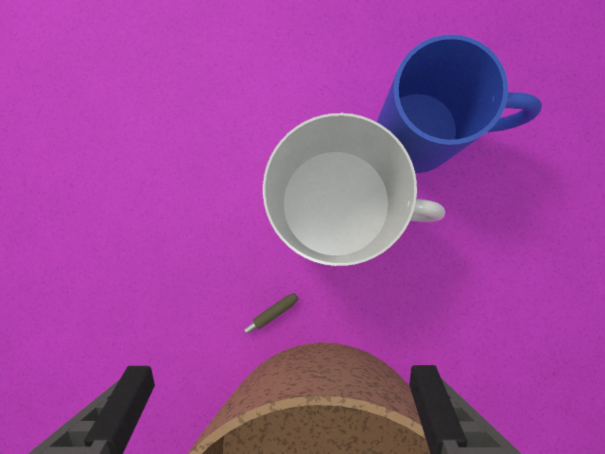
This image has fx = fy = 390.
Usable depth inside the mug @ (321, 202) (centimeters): 8.3
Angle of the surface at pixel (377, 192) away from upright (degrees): 90
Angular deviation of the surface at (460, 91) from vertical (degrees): 0
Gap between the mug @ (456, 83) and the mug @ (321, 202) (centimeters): 0.8
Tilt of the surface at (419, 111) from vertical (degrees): 90
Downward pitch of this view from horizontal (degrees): 86
